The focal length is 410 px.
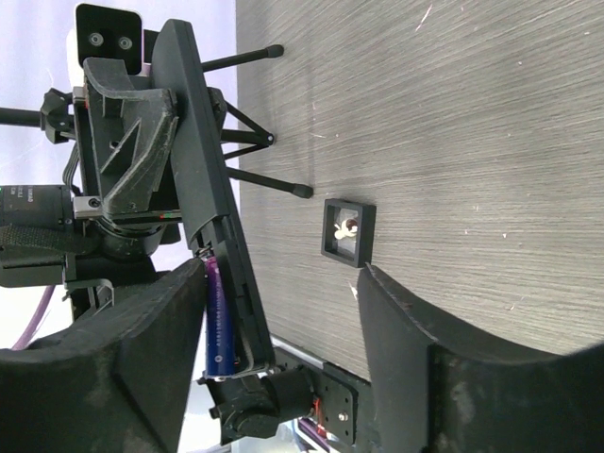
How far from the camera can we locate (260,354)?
137 millimetres

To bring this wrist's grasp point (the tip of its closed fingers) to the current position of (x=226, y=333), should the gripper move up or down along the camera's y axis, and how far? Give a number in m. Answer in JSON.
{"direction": "down", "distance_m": 0.019}

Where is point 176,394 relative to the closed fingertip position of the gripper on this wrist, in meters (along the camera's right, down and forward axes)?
(-0.025, 0.027, -0.044)

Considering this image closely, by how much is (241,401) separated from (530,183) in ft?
1.208

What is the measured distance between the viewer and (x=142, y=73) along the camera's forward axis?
279 mm

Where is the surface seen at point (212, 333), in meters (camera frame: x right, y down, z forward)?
(-0.031, 0.037, 0.139)

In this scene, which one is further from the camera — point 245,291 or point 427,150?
point 427,150

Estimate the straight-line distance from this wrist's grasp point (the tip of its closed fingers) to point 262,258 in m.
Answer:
0.531

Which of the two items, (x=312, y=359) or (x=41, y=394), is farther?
(x=312, y=359)

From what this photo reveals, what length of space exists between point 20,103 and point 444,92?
0.651 meters

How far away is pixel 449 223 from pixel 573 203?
0.334 ft

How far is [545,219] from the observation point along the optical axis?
0.300 metres

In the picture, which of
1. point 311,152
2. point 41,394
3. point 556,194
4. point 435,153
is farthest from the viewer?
point 311,152

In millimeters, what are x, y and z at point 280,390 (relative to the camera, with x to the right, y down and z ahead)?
(-27, 209, 518)

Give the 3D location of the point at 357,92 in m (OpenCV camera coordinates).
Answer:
(0.063, -0.152, 0.467)

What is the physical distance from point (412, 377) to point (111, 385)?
56mm

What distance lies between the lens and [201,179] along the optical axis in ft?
0.513

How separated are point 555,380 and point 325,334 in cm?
50.6

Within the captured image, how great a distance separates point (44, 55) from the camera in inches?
25.88

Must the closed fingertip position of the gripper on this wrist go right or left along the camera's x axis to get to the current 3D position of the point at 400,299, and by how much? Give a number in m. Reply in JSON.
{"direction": "right", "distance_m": 0.033}

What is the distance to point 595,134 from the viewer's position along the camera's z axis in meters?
0.272

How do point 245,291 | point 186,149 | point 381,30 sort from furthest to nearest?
point 381,30 > point 186,149 > point 245,291

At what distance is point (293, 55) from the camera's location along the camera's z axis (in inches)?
22.76

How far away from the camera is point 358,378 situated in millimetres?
483

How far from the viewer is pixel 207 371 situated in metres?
0.137

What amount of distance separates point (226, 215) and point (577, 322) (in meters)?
0.265
